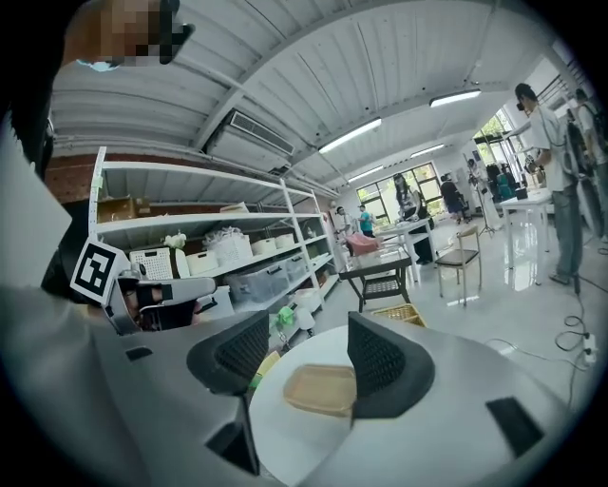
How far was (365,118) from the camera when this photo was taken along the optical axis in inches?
79.80

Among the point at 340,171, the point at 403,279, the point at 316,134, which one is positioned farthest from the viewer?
the point at 340,171

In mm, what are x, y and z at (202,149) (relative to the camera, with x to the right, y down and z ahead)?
(-1455, -1318, 1566)

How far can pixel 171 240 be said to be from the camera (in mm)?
718

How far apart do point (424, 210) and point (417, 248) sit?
2.171 ft

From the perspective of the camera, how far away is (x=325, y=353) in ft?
1.27

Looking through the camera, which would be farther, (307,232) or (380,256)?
(307,232)

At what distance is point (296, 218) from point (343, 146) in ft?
7.16

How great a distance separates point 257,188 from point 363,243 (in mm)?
2134

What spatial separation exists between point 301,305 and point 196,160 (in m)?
2.31

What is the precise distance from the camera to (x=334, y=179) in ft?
13.95

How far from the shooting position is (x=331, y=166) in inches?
149.00

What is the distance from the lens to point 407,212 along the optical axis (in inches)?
81.83

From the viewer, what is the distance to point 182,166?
2.685 feet

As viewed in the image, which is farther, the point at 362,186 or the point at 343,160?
the point at 362,186

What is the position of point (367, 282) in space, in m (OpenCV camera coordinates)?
(0.698, 0.444, 1.536)

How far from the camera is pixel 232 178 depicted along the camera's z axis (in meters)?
1.23
